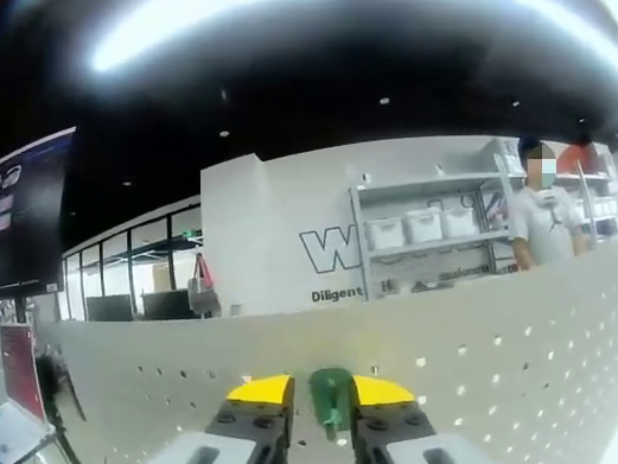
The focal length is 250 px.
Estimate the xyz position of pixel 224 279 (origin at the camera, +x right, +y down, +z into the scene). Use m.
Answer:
(-0.931, 0.507, 2.629)

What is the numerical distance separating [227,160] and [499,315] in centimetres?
316.2

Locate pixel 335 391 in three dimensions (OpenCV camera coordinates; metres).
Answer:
(0.014, 0.086, 0.116)

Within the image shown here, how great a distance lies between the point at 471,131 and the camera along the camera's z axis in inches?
101.12

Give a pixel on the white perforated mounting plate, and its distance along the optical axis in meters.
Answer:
(492, 360), 0.105 meters

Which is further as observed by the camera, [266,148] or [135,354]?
[266,148]

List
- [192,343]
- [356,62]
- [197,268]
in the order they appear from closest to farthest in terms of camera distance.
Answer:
[192,343], [356,62], [197,268]

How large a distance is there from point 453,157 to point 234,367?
315.6cm

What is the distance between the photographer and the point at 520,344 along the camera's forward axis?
0.338 ft

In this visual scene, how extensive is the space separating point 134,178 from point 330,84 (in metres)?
2.694

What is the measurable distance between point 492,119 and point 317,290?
3.039 m

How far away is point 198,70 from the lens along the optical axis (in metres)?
1.608

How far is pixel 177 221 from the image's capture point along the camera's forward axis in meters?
3.716

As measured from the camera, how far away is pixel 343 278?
8.488ft

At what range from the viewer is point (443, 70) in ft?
5.837

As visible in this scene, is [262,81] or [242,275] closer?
[262,81]

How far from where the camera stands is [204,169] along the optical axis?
292.3 cm

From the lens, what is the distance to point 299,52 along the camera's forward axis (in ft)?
5.437
